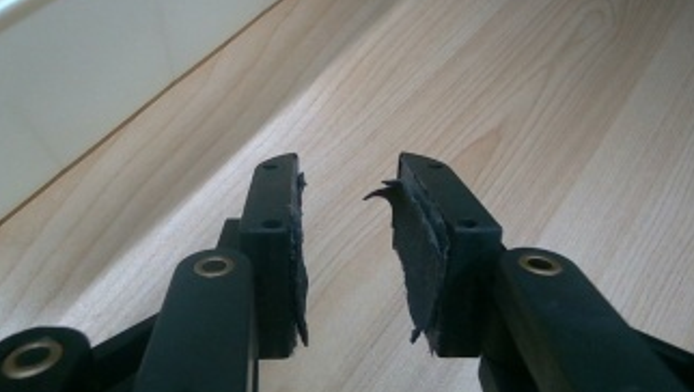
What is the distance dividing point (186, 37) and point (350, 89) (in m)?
0.07

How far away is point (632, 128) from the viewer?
8.84 inches

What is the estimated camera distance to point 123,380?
0.219 feet

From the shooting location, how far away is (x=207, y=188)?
181mm

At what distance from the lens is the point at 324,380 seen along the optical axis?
6.16 inches

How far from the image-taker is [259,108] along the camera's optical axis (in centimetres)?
20.1

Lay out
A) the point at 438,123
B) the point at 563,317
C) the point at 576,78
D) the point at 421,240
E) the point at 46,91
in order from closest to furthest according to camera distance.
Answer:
1. the point at 563,317
2. the point at 421,240
3. the point at 46,91
4. the point at 438,123
5. the point at 576,78

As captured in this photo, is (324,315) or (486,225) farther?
(324,315)

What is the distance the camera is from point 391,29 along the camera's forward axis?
232 mm

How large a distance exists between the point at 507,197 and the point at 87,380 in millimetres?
173

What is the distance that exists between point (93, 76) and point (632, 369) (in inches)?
6.47

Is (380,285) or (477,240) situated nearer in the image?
(477,240)

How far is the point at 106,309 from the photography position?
155 mm

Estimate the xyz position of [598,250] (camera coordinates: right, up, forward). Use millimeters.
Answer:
(100, -22, 193)

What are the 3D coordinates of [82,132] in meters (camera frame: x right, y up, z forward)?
(-0.098, 0.024, 0.166)

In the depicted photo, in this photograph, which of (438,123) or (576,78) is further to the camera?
(576,78)

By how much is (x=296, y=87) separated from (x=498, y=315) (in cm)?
15.3

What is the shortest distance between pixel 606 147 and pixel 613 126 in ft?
0.04

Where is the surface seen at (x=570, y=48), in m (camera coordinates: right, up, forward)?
(0.111, 0.074, 0.242)

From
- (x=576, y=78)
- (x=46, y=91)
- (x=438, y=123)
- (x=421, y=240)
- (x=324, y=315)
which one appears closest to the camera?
(x=421, y=240)

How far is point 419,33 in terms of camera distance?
23.4 cm

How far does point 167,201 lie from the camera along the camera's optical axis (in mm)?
176
